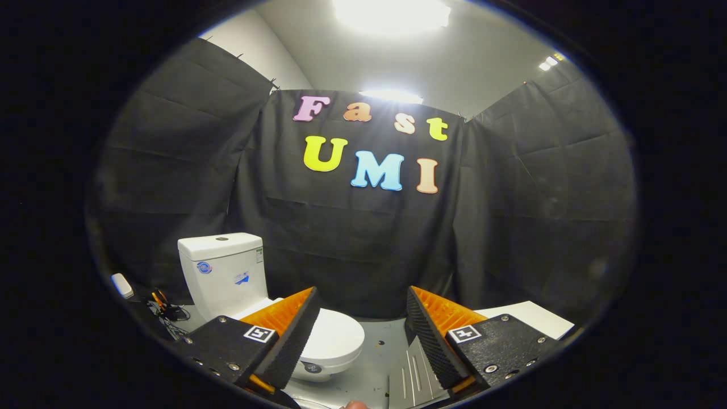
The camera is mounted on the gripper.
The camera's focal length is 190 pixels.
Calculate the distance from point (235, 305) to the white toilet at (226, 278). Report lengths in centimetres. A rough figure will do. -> Roughly 13 centimetres.
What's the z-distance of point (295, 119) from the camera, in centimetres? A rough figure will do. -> Roughly 129 centimetres.
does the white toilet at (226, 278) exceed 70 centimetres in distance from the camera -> No.
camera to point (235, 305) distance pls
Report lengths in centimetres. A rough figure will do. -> Roughly 44 centimetres.
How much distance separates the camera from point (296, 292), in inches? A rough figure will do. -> Roughly 45 inches.
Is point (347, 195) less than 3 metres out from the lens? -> Yes.
